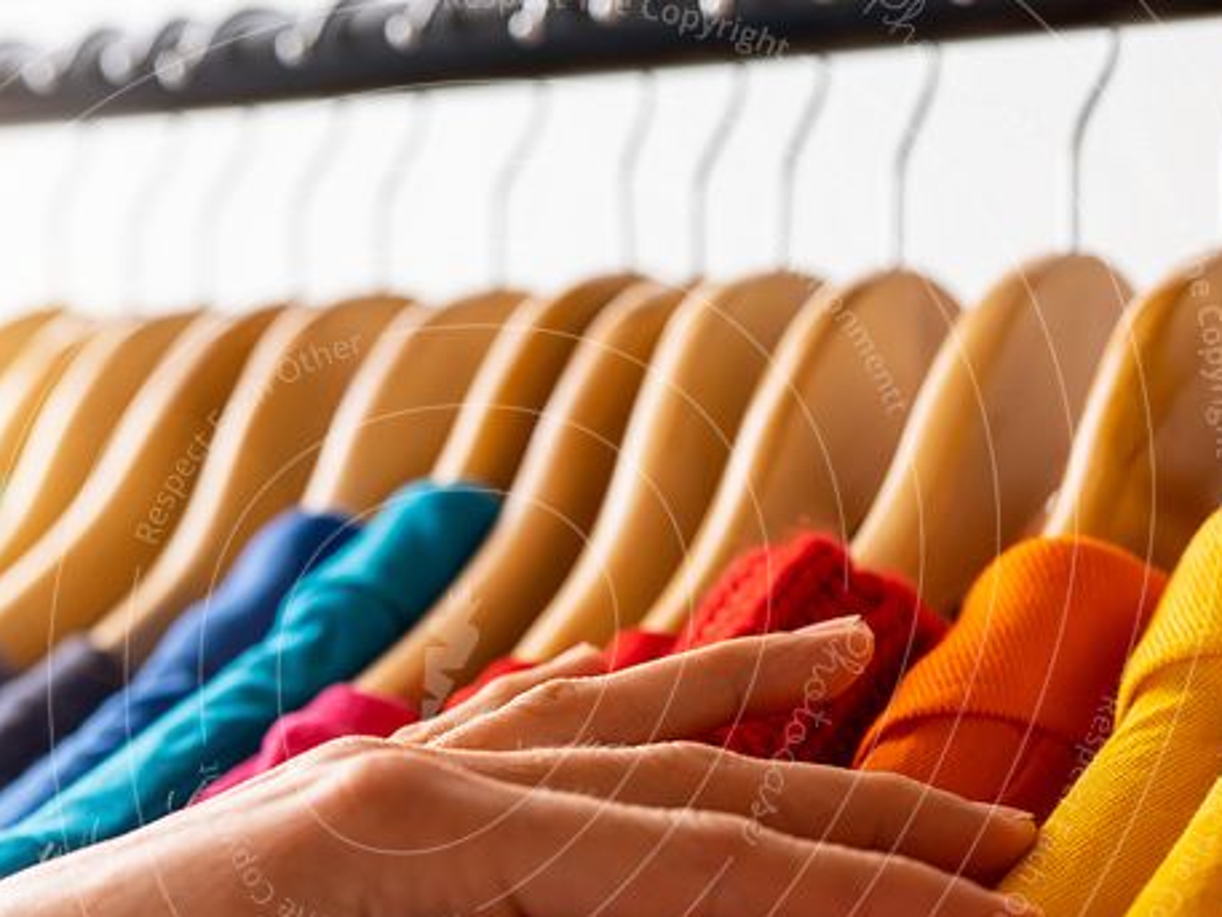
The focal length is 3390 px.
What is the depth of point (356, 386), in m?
1.359
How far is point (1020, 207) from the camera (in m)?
1.291
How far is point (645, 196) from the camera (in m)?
1.428
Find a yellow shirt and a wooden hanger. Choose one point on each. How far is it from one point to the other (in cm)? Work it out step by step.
Yellow shirt: pixel (1078, 904), depth ≈ 89.6 cm
Wooden hanger: pixel (536, 506), depth ≈ 124.7 cm
Difference across the image ≈ 18.6 cm
Depth difference = 124.7 - 89.6 = 35.1 cm
Total distance = √(difference across the image² + depth difference²) = √(18.6² + 35.1²) = 39.7 cm
